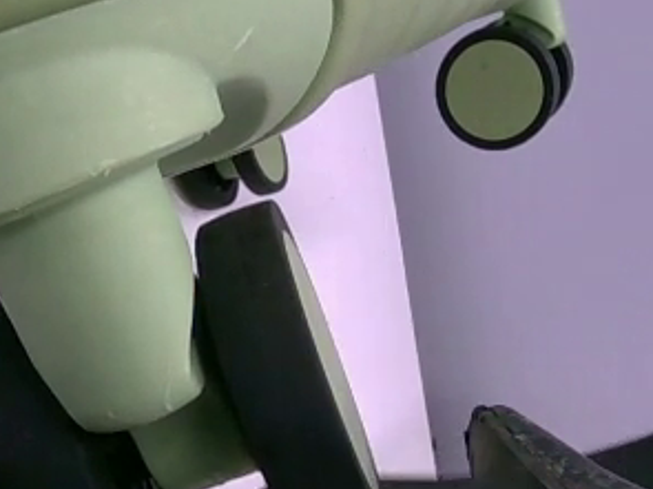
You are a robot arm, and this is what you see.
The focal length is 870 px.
Q1. distance point (392, 406) and the double caster wheel at pixel (288, 375)
(Unit: millimetres) Digits only.
A1. 592

Q2. distance point (178, 308) and point (282, 317)
(Unit: millimetres) Digits only.
A2. 16

Q3. From the camera, how far is the double caster wheel at pixel (288, 375) in millimetres? Digits only.
A3. 120

Q4. How much farther from the camera is point (187, 193) than point (282, 317) in millimetres? Digits only.
A4. 383

Q5. Which is further off, point (410, 211) or point (392, 406)?
A5. point (410, 211)

Q6. camera distance: point (107, 450) less than point (541, 352)? (Y/N)
A6. Y.

Q7. What depth would a depth sensor at the camera report for point (178, 308) in millimetres? Digits only.
A7. 112

